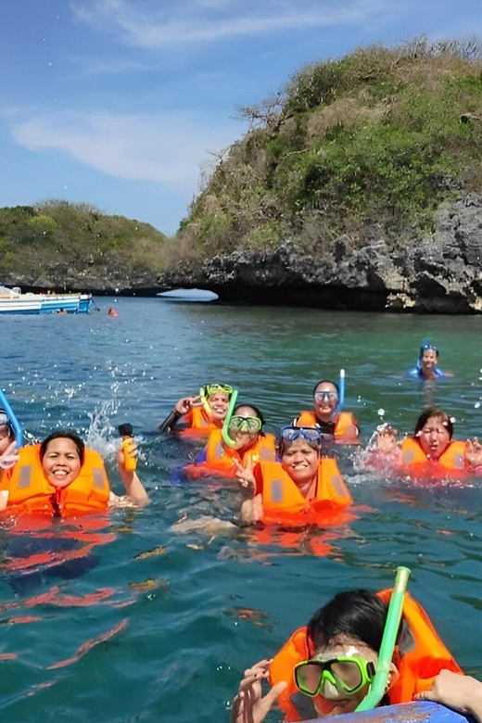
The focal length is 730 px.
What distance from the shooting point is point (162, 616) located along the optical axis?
410cm

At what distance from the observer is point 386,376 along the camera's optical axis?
1352 centimetres

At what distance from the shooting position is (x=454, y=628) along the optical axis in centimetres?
400

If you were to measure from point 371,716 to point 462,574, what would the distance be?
103 inches

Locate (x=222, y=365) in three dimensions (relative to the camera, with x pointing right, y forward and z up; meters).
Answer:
(-0.37, 15.12, -0.09)

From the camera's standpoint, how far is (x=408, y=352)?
16609 millimetres

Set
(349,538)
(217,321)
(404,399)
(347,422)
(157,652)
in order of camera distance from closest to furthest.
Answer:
(157,652)
(349,538)
(347,422)
(404,399)
(217,321)

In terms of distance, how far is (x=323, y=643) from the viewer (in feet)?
8.97

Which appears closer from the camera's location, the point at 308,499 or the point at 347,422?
the point at 308,499

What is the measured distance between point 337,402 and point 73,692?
225 inches

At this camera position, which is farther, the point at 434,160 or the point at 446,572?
the point at 434,160

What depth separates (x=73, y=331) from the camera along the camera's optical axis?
79.3 ft

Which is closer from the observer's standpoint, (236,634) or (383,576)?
(236,634)

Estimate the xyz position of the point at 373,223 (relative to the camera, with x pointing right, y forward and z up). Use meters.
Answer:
(5.21, 28.81, 5.43)

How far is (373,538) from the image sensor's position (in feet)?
17.7

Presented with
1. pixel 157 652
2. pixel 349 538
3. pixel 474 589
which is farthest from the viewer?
pixel 349 538

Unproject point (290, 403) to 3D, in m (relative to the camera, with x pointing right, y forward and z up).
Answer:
(0.74, 10.91, -0.63)

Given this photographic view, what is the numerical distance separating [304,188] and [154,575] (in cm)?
2821

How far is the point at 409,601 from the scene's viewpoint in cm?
312

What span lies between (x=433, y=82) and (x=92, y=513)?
30813 millimetres

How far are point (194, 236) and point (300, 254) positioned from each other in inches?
343

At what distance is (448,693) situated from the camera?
2.56 meters

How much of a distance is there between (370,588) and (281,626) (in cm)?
78
